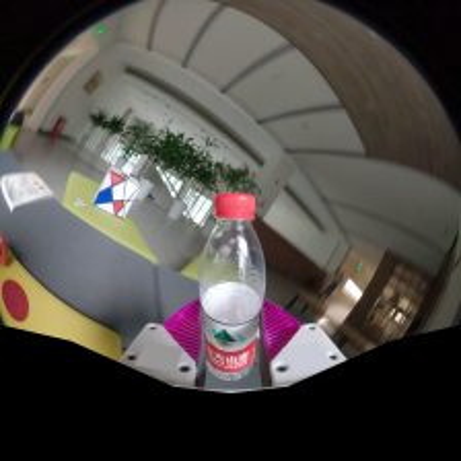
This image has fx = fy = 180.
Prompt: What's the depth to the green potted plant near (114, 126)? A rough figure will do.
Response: ~421 cm

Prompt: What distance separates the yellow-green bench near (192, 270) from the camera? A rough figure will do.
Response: ~93 cm

